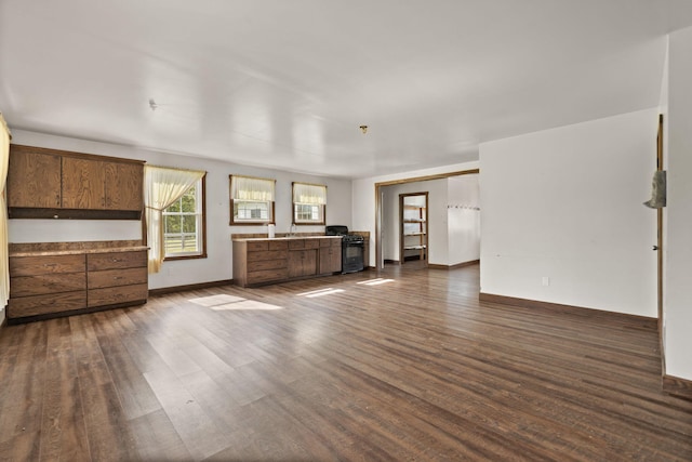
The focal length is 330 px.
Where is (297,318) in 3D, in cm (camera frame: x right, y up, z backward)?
(-59, -108, -403)

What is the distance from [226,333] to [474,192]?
851cm

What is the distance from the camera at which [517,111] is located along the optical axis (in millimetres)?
3658

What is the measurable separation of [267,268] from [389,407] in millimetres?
4651

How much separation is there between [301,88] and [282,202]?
174 inches

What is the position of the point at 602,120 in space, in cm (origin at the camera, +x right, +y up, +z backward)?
(307, 132, -391)

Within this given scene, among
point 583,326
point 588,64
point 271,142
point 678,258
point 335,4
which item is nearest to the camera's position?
point 335,4

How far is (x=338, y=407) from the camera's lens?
2051 mm

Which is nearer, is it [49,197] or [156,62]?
[156,62]

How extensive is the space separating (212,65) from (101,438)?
2.56 metres

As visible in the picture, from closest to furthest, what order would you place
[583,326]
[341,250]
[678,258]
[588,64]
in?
[678,258], [588,64], [583,326], [341,250]

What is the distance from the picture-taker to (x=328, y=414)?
6.46ft

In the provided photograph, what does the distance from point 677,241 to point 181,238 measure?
6277 millimetres

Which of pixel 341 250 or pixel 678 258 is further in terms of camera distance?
pixel 341 250

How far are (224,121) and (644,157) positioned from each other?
4832mm

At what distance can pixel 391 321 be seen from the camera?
3.84 meters

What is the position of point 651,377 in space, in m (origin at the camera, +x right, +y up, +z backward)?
(2.28, -1.09, -2.44)

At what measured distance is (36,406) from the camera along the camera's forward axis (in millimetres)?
2086

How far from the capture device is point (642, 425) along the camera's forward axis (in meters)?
1.85

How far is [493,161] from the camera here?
486 centimetres

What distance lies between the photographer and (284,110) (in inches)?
140

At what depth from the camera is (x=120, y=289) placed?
4582 millimetres
